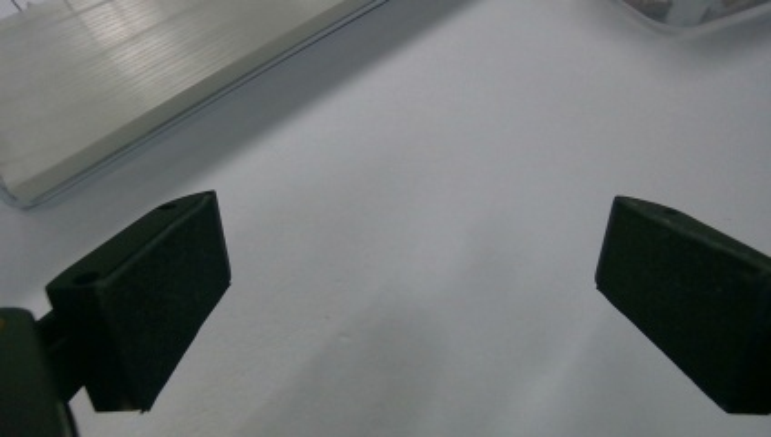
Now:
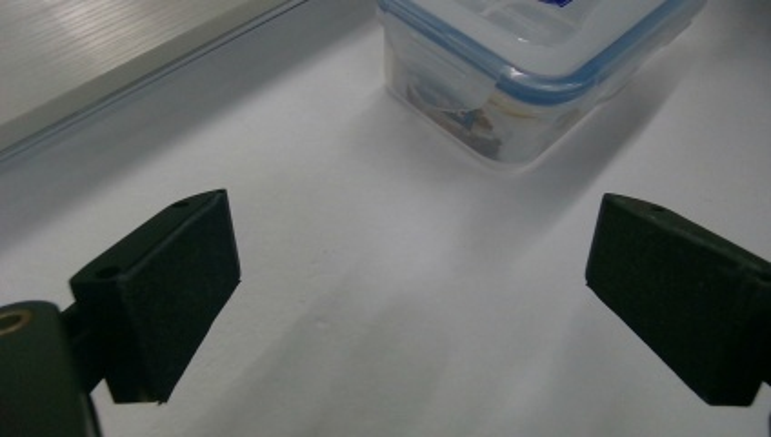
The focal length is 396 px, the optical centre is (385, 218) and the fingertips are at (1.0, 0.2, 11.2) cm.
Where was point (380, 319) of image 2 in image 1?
[400, 332]
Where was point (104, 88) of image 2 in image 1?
[153, 121]
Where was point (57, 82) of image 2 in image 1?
[112, 119]
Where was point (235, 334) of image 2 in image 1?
[267, 346]
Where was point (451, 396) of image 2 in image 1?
[464, 408]
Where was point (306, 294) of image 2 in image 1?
[330, 310]
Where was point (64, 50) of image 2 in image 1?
[118, 89]
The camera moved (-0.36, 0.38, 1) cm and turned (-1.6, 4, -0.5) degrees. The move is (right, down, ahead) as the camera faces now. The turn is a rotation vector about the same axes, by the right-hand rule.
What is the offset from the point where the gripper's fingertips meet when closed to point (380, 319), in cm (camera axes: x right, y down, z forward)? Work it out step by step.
Match in image 1: (400, 332)
Lens distortion: small
Without the rotation = (400, 332) rotated by (1.6, -4, 0.5) degrees = (371, 320)
Disparity in x = 371 - 380 = -9 px, too small to triangulate
Depth by eye ≈ 13.2 cm
Right of the camera = (x - centre x) × depth / focal length = (380 - 385) × 13.2 / 396 = -0.2 cm
Down from the camera = (y - centre y) × depth / focal length = (319 - 218) × 13.2 / 396 = 3.4 cm
Offset = (right, down, depth) - fingertips = (-0.2, 3.4, 13.2) - (1.0, 0.2, 11.2) = (-1.2, 3.2, 2.0) cm
Between the fingers? no
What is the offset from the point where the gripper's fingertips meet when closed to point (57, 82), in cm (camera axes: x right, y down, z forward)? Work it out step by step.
Match in image 1: (112, 119)
Lens distortion: small
Without the rotation = (112, 119) rotated by (1.6, -4, 0.5) degrees = (68, 99)
Disparity in y = 99 - 82 = 17 px
Pixels from centre = 99 - 218 = -119 px
Depth = (focal length × move down - pixels from centre × move ahead) / disparity = (396 × 0.38 - (-119) × 1) / 17 = (150.48 - (-119)) / 17 = 269.48 / 17 = 15.9 cm
Right of the camera ≈ -13.4 cm
Down from the camera ≈ -5.5 cm
Offset = (right, down, depth) - fingertips = (-13.4, -5.5, 15.9) - (1.0, 0.2, 11.2) = (-14.4, -5.7, 4.7) cm
Between the fingers? no
